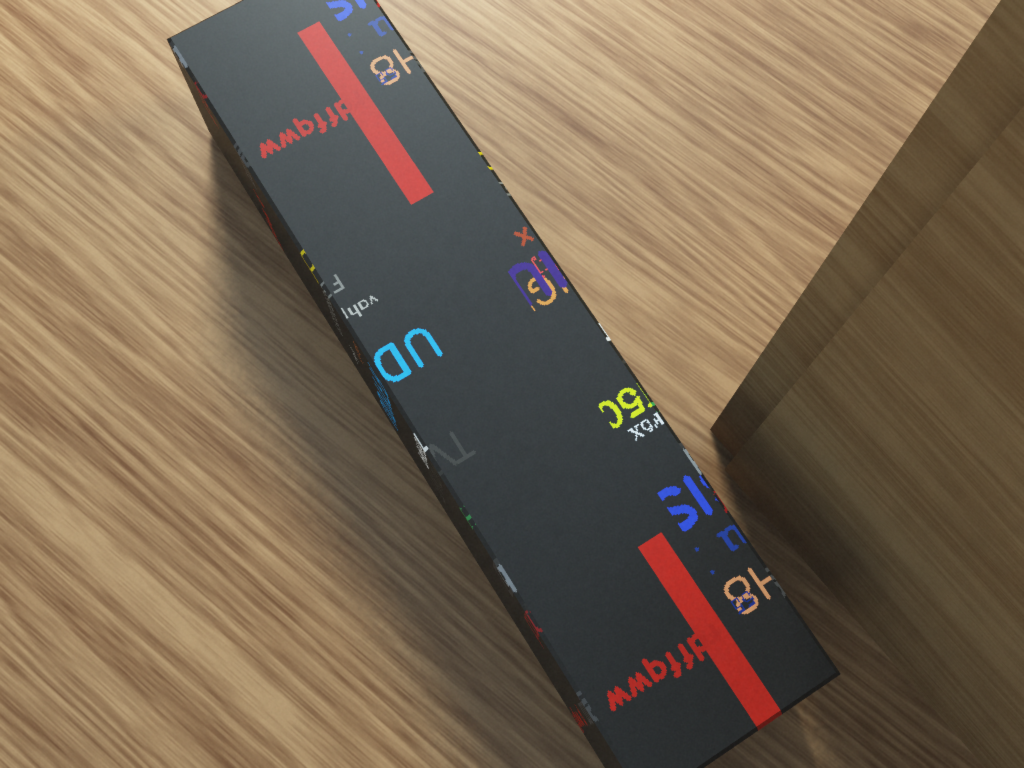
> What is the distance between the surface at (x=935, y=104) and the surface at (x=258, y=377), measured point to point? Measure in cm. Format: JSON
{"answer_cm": 18}
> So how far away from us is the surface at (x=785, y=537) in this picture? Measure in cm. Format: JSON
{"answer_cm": 26}
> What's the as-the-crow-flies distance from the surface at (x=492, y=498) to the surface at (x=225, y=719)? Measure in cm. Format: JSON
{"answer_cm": 8}
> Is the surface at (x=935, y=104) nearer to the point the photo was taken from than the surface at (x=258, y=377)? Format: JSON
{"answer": true}
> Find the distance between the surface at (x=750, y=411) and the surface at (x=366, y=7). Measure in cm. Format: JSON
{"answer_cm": 12}
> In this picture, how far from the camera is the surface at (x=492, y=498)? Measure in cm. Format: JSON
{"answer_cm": 22}
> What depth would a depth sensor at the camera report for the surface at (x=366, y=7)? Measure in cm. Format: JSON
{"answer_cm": 25}
